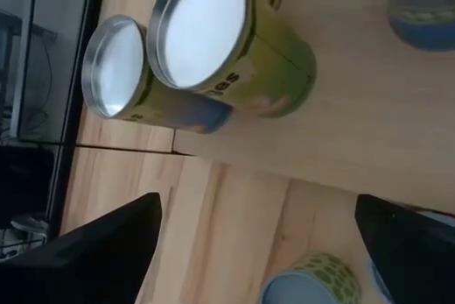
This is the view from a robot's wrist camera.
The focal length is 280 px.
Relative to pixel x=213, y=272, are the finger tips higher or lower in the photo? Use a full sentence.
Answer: The finger tips are higher in the photo.
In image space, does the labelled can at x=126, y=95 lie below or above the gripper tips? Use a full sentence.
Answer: In the photo, the labelled can at x=126, y=95 is above the gripper tips.
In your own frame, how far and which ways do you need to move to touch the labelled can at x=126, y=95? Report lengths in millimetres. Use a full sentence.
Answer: In the end effector's own frame, reaching the labelled can at x=126, y=95 takes a move of 78 millimetres left, 34 millimetres up and 78 millimetres forward.
